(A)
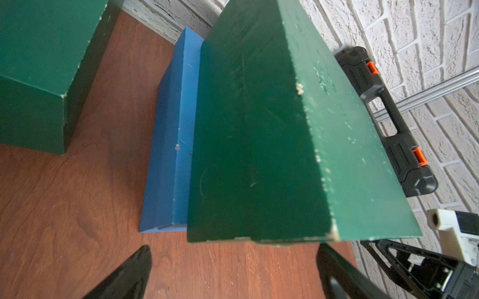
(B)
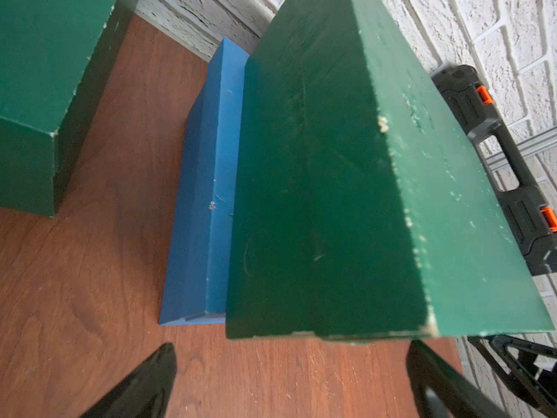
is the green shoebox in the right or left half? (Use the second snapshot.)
left
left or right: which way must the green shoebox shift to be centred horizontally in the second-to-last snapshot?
right
